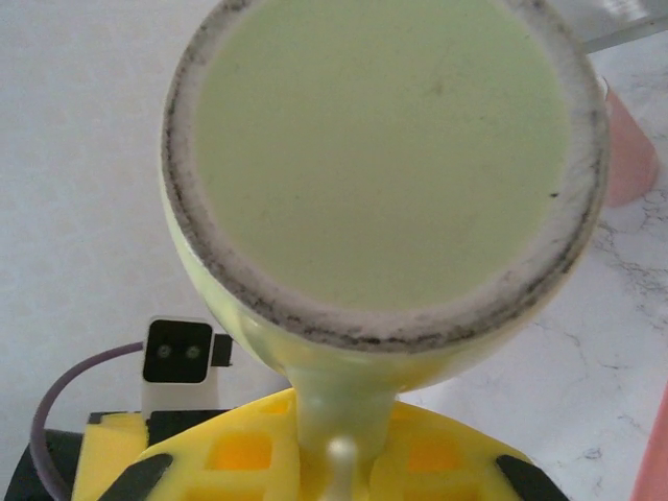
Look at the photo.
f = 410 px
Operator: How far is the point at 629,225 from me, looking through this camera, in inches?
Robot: It's 14.8 in away.
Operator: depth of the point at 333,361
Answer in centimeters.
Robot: Its depth is about 4.8 cm.
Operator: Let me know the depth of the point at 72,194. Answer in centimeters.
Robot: Around 58.1 cm.
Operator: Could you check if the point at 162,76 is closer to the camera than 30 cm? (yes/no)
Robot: no
